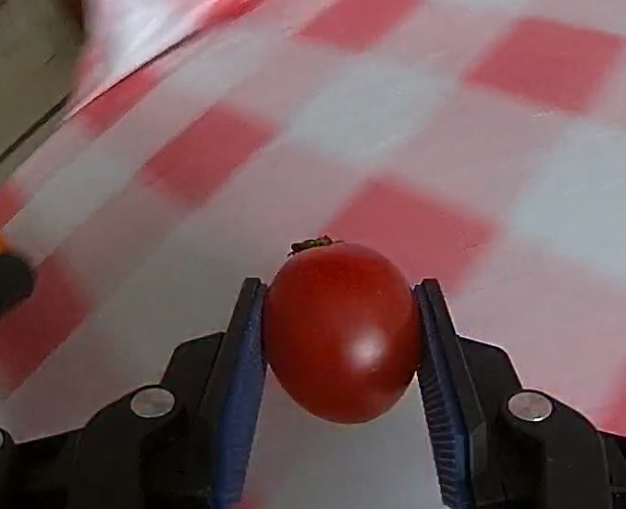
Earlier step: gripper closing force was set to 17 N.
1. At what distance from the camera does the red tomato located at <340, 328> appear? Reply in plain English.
The estimated depth of the red tomato located at <340, 328> from the camera is 10.7 centimeters.
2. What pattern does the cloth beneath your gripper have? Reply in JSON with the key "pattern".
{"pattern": "checked"}
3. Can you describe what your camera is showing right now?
My gripper is holding a shiny red tomato between its two fingers, above a red and white checked cloth.
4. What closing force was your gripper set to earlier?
17 N
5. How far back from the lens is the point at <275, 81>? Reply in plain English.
The scene depth at the point at <275, 81> is 27.6 centimeters.
